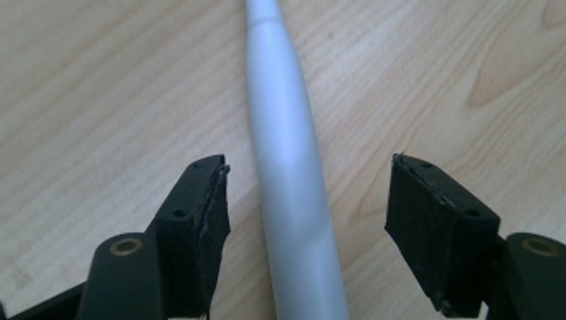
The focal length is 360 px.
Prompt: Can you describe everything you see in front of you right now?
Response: I see a long, smooth, whitish object that narrows towards the top of my view, lying on a light wood-grain surface. My two black gripper fingers are open on either side of it.

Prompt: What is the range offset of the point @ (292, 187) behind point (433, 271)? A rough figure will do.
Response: Depth difference is 2 in.

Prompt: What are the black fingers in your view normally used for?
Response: They are used for grasping and holding objects.

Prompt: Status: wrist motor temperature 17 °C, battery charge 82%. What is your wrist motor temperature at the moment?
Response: 17 °C.

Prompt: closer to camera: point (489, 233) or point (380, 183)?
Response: Point (489, 233) sits closer.

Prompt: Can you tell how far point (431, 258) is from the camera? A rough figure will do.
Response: Looks like 3 in.

